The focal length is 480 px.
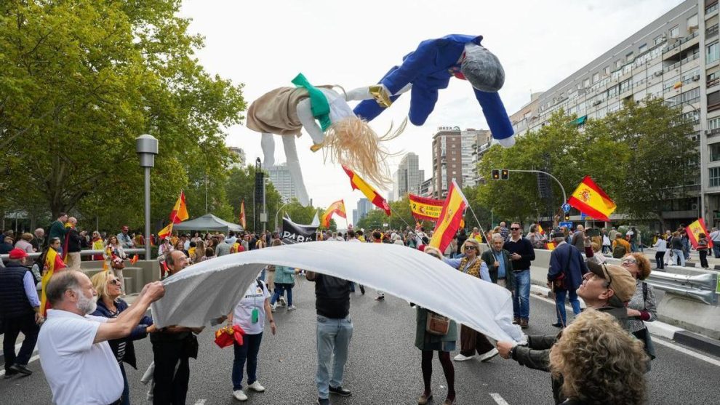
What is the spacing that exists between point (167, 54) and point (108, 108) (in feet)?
23.5

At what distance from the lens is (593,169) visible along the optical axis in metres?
45.2

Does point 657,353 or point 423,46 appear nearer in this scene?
point 423,46

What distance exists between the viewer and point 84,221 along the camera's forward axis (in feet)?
160

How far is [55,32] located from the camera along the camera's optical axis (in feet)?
45.3

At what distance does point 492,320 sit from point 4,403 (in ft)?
18.6

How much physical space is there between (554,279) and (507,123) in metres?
5.96

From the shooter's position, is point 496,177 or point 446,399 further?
point 496,177

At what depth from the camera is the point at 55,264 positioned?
9.01 m

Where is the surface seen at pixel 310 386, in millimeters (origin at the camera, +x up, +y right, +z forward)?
(-2165, -586, 5676)

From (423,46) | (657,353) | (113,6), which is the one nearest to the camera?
(423,46)

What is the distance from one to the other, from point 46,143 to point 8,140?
84.7 inches

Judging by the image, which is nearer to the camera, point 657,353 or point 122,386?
point 122,386

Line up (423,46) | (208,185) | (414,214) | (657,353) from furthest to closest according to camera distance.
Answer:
1. (208,185)
2. (414,214)
3. (657,353)
4. (423,46)

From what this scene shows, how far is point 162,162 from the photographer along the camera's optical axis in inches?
838

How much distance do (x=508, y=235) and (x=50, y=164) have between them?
20.8 m

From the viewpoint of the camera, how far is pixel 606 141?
1816 inches

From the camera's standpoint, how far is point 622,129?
4956cm

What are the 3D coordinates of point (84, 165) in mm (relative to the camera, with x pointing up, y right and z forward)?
(1586, -11799, 20625)

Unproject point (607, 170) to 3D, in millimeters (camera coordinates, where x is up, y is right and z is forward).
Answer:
(2950, 22825, 44469)

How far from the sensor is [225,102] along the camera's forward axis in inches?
851

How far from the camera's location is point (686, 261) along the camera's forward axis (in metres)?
21.6

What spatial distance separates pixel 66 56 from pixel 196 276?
1421 cm
